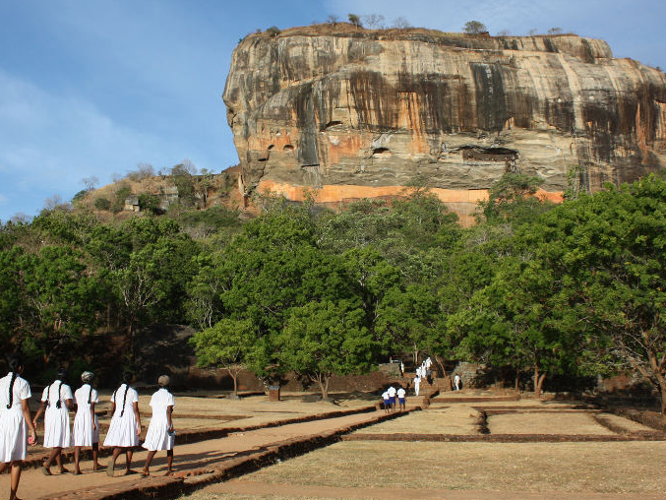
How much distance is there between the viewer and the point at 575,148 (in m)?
66.7

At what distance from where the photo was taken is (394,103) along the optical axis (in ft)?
216

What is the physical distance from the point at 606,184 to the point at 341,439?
39.4 ft

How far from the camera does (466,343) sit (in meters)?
26.8

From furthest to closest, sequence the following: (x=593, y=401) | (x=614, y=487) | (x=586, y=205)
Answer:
(x=593, y=401) > (x=586, y=205) > (x=614, y=487)

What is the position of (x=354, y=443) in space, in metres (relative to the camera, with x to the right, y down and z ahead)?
(0.45, 3.99, 13.01)

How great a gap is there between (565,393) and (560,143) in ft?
147

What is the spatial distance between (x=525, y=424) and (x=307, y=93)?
54.6m

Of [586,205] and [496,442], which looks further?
[586,205]

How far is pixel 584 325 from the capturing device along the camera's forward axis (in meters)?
18.2

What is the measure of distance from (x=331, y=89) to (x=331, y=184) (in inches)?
387

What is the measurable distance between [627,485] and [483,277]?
2201 cm

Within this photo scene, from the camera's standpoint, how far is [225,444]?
12.0 meters

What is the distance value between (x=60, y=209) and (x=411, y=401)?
43218mm

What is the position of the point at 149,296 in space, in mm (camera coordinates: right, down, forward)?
(-10249, 2602, 35330)

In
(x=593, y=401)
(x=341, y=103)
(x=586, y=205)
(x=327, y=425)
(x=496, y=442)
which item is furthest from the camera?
(x=341, y=103)

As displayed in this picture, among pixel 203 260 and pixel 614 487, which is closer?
pixel 614 487

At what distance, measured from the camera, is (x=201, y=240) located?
4723 cm

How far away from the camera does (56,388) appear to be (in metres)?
8.15

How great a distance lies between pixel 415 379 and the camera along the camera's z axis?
29.5 metres

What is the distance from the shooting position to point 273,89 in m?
69.3

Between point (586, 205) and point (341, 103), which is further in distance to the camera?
point (341, 103)

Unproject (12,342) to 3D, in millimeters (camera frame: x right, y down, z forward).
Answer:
(-15836, 4541, 31422)
